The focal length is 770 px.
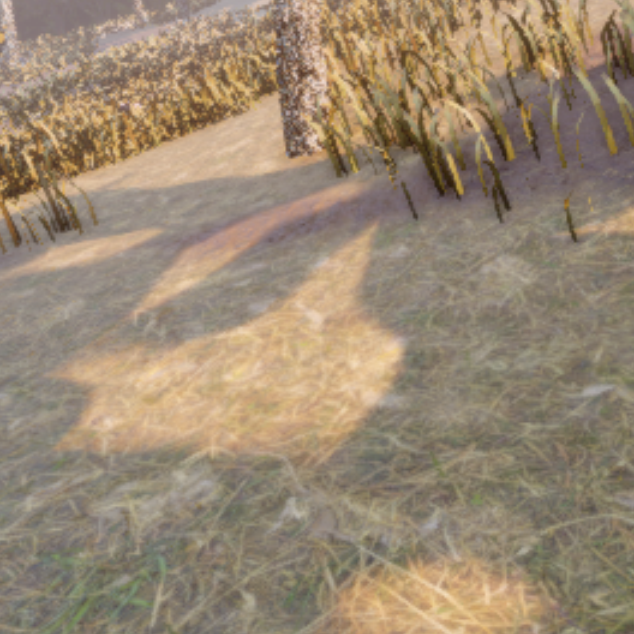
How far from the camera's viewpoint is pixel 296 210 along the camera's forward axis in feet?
33.4

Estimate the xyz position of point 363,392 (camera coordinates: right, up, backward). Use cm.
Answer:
(36, -50, -558)

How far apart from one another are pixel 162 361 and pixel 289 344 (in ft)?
3.74

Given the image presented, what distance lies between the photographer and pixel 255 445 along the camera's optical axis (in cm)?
529

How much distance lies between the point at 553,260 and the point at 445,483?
116 inches

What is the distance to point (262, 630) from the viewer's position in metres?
3.78

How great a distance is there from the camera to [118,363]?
280 inches

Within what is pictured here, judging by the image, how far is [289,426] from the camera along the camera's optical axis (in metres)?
5.41

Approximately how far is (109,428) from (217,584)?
2179 mm

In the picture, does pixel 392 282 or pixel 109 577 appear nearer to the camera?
pixel 109 577

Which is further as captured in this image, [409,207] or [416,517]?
[409,207]

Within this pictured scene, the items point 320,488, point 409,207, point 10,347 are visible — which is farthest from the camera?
point 409,207

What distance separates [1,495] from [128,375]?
5.13 ft

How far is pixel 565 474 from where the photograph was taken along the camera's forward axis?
4198mm

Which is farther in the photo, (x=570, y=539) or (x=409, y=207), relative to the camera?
(x=409, y=207)

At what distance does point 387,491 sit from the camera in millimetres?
4480

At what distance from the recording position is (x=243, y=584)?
4.10m

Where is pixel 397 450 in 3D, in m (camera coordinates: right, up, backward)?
(0.52, -0.78, -4.82)

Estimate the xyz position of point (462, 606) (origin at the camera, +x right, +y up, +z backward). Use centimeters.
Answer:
(67, -126, -358)

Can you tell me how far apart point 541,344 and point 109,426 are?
3225 mm

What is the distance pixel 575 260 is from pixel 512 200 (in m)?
1.66

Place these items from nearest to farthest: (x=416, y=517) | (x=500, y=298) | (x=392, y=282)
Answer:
(x=416, y=517)
(x=500, y=298)
(x=392, y=282)

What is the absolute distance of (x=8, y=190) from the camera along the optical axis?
55.6 ft
